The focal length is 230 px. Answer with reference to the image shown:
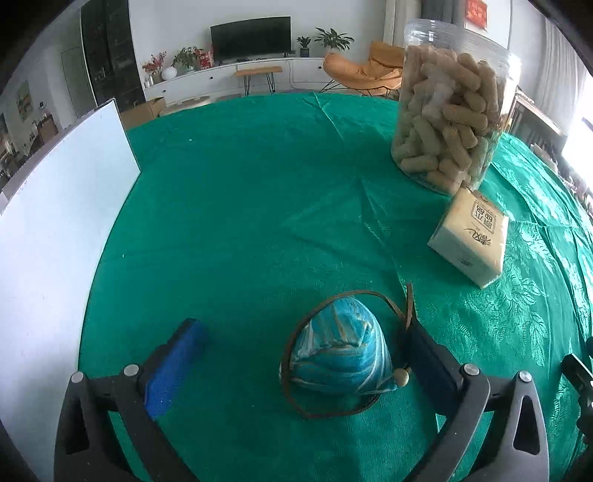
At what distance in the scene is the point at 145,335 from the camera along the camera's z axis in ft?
0.33

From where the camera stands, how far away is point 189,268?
0.420 ft

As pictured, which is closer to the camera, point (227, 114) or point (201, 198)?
point (201, 198)

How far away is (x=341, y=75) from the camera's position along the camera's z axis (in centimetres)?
131.6

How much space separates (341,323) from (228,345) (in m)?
0.06

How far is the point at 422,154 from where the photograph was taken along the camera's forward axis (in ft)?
0.54

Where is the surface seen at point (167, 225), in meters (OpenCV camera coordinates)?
(-0.099, -0.021, 0.150)

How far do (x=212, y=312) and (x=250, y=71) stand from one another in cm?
254.1

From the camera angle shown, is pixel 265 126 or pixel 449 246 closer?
pixel 449 246

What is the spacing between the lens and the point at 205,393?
0.09 m

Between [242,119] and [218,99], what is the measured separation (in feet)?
8.07

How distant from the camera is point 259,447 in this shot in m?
0.07

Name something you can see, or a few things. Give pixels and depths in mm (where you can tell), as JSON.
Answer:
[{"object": "blue-and-teal soft pouch", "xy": [343, 352], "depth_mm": 74}, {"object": "white board", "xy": [56, 230]}, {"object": "yellow tissue pack", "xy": [473, 241], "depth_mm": 108}]

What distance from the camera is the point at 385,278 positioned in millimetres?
124

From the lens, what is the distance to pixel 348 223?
5.88 inches

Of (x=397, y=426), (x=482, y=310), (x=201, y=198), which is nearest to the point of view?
(x=397, y=426)

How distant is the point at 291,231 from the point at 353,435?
0.397 ft

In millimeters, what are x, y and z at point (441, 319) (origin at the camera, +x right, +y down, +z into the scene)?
(80, 36, 107)
